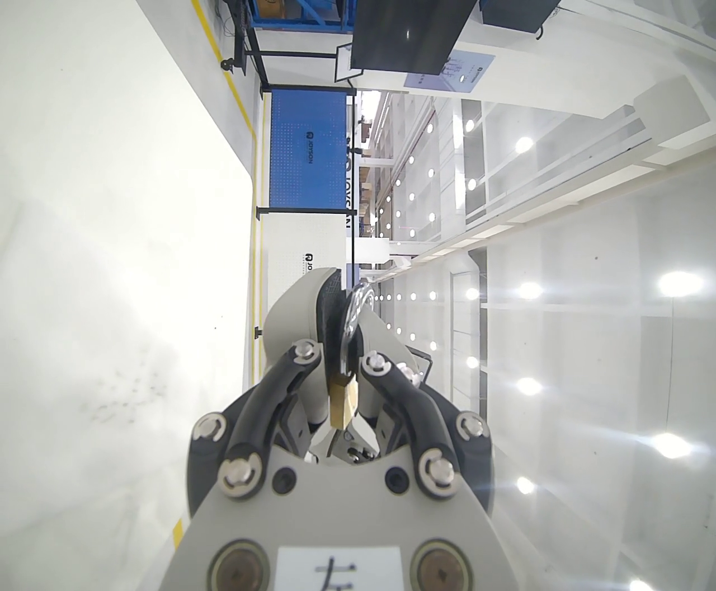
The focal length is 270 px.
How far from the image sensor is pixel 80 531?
0.19m

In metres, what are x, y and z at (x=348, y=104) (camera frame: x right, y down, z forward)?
(0.014, -2.297, 3.136)

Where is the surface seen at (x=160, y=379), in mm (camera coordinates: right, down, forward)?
(-218, 97, 302)

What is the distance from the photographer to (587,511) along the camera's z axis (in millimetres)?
4618

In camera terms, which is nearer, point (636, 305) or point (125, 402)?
point (125, 402)

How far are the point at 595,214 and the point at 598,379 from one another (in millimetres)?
2877

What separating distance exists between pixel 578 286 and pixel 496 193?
2.60m

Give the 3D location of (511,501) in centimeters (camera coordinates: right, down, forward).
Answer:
(407.1, 510.4, 626.4)

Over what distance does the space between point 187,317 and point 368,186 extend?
10.15 m

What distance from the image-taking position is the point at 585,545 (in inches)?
180.37

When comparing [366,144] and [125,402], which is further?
[366,144]

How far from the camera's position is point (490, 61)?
8.486 feet

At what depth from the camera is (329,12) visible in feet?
6.97

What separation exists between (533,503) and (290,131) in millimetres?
8718

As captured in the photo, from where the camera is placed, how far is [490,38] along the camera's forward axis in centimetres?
235.4

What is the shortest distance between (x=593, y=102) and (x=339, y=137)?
3.15m

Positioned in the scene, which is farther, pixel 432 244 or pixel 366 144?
pixel 366 144

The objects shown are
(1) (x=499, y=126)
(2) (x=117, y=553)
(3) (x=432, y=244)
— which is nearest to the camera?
(2) (x=117, y=553)

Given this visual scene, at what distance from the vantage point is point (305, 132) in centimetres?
310.7

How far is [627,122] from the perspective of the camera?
3.45m

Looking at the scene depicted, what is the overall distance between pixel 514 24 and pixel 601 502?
7328mm

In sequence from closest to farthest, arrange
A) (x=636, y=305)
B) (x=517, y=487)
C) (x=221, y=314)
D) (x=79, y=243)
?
(x=79, y=243)
(x=221, y=314)
(x=636, y=305)
(x=517, y=487)

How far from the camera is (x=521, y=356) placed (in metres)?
5.89
